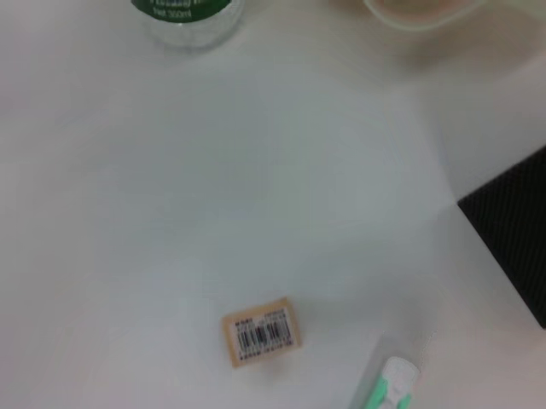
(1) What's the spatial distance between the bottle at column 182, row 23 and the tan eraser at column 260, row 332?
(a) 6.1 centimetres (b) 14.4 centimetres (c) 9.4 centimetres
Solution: (b) 14.4 centimetres
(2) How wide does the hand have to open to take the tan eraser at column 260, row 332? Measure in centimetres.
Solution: 3.2 centimetres
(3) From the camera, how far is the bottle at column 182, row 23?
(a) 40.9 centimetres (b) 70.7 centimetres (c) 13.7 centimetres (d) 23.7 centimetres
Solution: (d) 23.7 centimetres
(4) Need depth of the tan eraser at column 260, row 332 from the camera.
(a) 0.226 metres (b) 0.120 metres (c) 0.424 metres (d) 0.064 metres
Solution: (a) 0.226 metres
